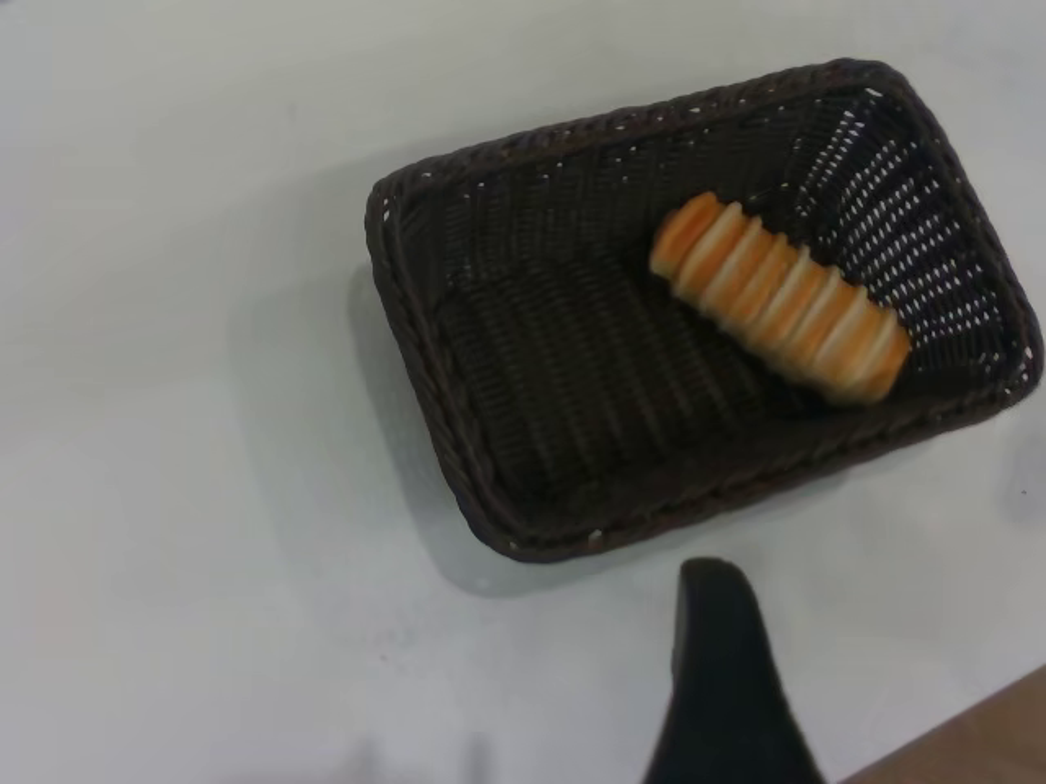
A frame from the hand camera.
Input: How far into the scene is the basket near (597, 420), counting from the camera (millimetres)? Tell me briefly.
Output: Seen from the camera, the basket near (597, 420) lies at a depth of 532 millimetres.
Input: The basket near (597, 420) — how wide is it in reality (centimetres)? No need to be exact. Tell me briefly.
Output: The estimated width of the basket near (597, 420) is 20 centimetres.
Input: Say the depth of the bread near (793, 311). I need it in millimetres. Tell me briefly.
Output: From the viewpoint of this photo, the bread near (793, 311) is 520 millimetres away.
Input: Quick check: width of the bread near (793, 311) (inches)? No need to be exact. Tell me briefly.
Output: From the image, the width of the bread near (793, 311) is estimated at 2 inches.
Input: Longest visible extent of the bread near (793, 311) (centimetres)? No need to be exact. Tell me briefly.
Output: At full length, the bread near (793, 311) measures close to 15 centimetres.
